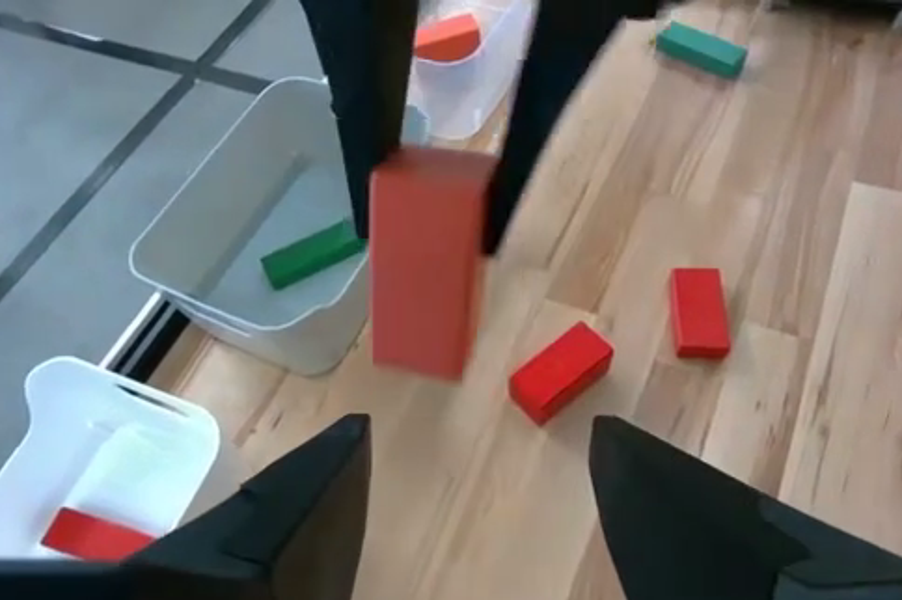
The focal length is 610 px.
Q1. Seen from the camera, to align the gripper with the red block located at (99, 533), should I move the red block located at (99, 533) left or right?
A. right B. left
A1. A.

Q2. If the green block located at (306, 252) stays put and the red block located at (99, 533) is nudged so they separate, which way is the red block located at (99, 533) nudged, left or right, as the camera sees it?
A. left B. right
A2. A.

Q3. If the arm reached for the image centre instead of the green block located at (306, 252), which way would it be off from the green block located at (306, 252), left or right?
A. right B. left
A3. A.

